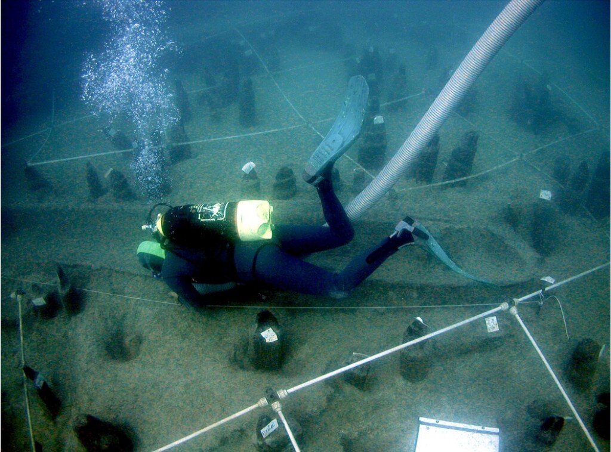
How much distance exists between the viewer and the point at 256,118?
8625 mm

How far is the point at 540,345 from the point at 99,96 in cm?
1527

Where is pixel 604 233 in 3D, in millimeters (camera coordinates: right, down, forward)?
(4377, 109, 4652)

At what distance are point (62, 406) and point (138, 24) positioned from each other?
2365 cm

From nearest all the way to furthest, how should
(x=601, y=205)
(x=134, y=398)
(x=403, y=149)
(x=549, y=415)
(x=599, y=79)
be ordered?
(x=549, y=415) < (x=134, y=398) < (x=403, y=149) < (x=601, y=205) < (x=599, y=79)

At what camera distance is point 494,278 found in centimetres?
385

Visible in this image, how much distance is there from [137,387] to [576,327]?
15.4ft

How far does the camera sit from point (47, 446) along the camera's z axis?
309 centimetres

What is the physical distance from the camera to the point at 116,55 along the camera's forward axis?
17219mm

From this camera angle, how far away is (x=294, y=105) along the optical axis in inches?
366

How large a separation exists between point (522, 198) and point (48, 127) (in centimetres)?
1250

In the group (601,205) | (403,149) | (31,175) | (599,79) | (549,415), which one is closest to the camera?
(549,415)

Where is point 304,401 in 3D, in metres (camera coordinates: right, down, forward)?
(-0.01, 1.66, 3.01)

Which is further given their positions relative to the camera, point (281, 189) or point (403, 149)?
point (281, 189)

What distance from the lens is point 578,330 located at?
336cm

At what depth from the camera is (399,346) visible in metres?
2.87

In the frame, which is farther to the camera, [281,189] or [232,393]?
[281,189]

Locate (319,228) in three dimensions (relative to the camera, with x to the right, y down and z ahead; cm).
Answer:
(15, 3, 350)

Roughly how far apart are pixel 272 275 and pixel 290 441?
4.67 feet

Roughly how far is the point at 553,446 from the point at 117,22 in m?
22.0

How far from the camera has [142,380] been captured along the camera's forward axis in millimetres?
3381

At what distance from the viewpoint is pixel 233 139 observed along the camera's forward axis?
765 centimetres

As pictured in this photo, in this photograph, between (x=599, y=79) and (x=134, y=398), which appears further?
(x=599, y=79)
